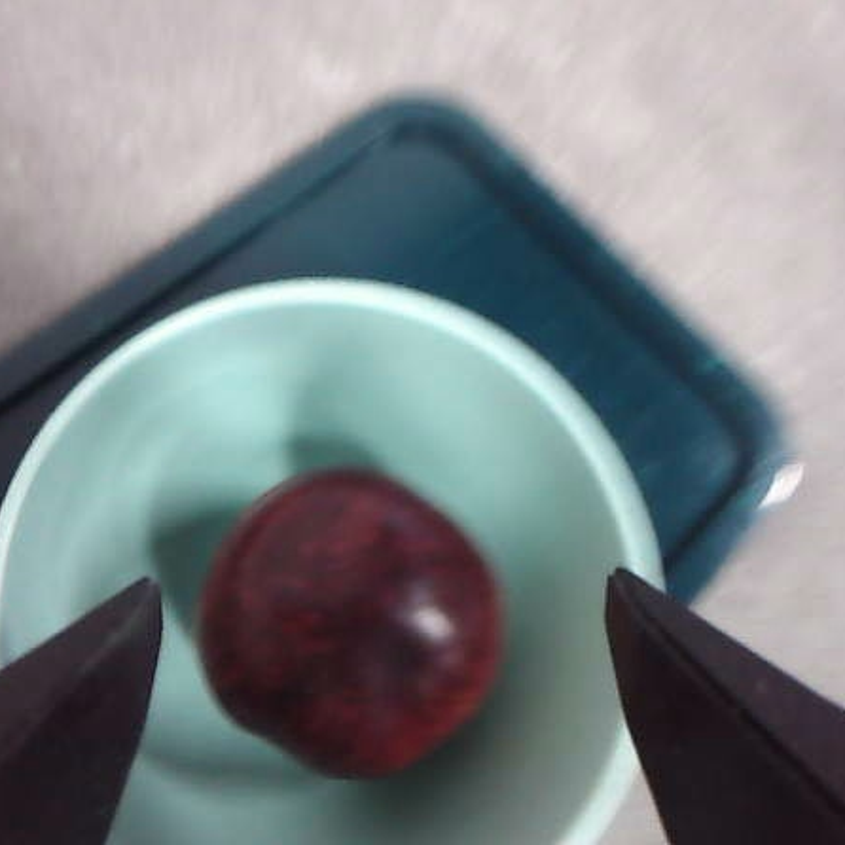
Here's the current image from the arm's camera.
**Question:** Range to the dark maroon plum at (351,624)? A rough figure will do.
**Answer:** 15 centimeters.

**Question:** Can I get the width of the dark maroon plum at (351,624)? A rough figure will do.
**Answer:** 6 centimeters.

